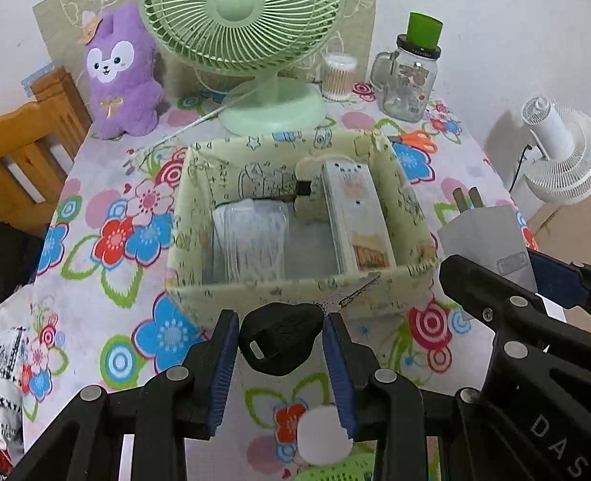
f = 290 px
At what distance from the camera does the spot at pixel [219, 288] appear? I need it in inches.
7.1in
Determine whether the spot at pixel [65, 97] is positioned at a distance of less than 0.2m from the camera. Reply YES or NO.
NO
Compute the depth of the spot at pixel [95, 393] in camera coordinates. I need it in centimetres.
6.0cm
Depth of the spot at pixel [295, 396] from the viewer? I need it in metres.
0.233m
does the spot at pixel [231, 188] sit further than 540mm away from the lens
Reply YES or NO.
NO
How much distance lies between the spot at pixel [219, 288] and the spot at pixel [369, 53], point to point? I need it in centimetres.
52.1cm
